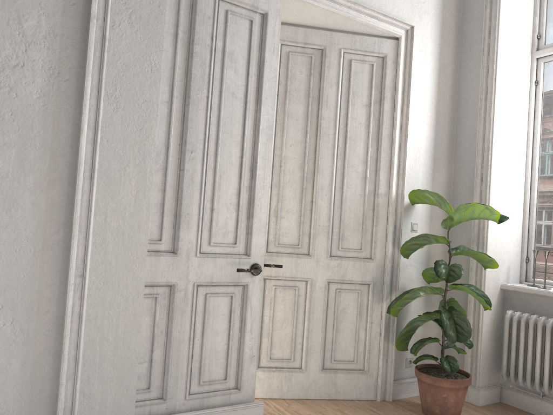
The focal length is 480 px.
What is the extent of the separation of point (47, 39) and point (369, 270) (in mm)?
2619

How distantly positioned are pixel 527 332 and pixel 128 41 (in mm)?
3400

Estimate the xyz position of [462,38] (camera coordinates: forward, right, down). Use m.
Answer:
(4.12, 1.60, -1.49)

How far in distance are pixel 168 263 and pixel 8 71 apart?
1289mm

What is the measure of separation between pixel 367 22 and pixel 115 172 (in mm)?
2172

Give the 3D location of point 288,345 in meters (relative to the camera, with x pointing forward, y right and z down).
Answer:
(3.59, 0.09, 1.00)

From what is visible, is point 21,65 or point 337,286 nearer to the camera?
point 21,65

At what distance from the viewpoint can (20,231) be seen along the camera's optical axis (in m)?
2.38

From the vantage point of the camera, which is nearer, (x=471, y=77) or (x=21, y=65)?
(x=21, y=65)

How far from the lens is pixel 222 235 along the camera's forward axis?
3.01 metres

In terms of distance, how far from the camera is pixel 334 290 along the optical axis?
3.65 meters

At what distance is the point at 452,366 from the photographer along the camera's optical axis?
331 cm

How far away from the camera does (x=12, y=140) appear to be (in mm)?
2357

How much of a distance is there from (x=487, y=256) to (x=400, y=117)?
1236 millimetres

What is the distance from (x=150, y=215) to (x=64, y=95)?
0.78 meters

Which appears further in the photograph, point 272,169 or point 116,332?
point 272,169

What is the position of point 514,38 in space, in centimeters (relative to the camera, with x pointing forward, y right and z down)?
(393, 195, -142)

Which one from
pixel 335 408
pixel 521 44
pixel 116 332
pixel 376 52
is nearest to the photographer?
pixel 116 332

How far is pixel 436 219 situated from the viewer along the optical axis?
3.99 meters

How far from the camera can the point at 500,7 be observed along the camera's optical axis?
3.83 metres

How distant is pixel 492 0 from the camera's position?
389 centimetres

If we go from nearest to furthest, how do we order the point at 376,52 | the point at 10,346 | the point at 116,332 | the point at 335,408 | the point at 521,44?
the point at 10,346
the point at 116,332
the point at 335,408
the point at 376,52
the point at 521,44

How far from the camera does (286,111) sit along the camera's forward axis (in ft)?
11.9
